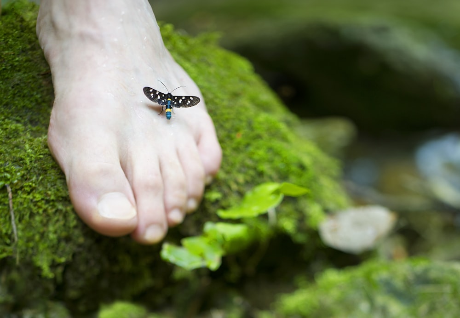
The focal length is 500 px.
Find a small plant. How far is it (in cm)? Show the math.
Position in the image: (226, 230)
Edge pixels: (175, 264), (292, 184)
Size in the image = √((292 - 175)² + (264 - 184)²) = 142 px
Real size ≈ 8.3 cm
Depth = focal length · real size / size in the image = 500 · 8.3 / 142 = 29.2 cm
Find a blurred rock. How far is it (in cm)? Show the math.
Position in the image: (357, 228)
Edge pixels: (321, 237), (395, 218)
Size in the image = √((395 - 321)² + (237 - 218)²) = 76 px
Real size ≈ 5.1 cm
Depth = focal length · real size / size in the image = 500 · 5.1 / 76 = 33.6 cm
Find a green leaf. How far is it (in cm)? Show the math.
Position in the image: (255, 202)
Edge pixels: (222, 218), (279, 187)
Size in the image = √((279 - 222)² + (218 - 187)²) = 65 px
Real size ≈ 3.8 cm
Depth = focal length · real size / size in the image = 500 · 3.8 / 65 = 29.2 cm
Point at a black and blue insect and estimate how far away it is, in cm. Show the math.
Position in the image: (169, 99)
Edge pixels: (144, 93), (197, 103)
Size in the image = √((197 - 144)² + (103 - 93)²) = 54 px
Real size ≈ 2.8 cm
Depth = focal length · real size / size in the image = 500 · 2.8 / 54 = 25.9 cm
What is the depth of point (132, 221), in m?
0.241
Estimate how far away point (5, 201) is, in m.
0.254
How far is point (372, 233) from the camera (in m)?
0.329
